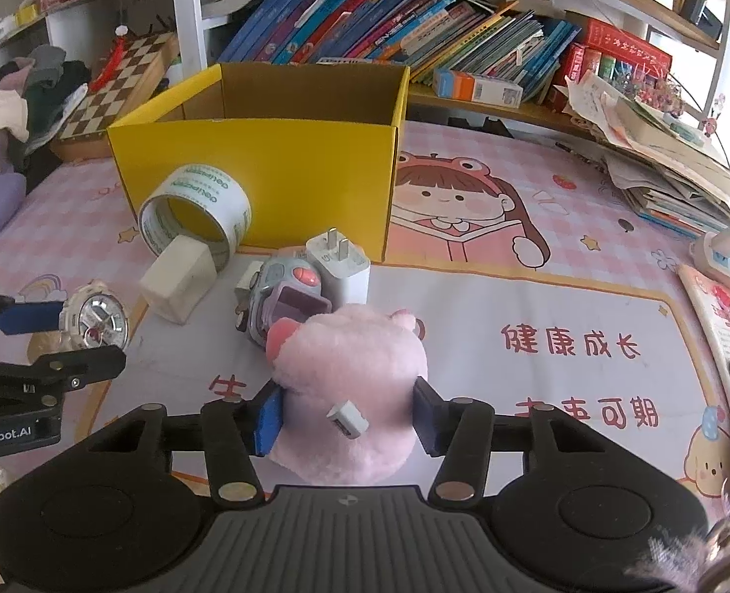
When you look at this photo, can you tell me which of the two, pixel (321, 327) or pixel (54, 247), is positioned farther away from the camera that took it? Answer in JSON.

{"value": "pixel (54, 247)"}

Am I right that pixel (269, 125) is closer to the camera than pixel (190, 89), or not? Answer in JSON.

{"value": true}

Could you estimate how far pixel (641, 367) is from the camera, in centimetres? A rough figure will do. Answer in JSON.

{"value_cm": 24}

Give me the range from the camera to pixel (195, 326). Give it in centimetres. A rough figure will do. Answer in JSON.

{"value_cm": 25}

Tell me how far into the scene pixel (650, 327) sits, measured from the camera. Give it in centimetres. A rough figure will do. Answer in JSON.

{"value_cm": 27}

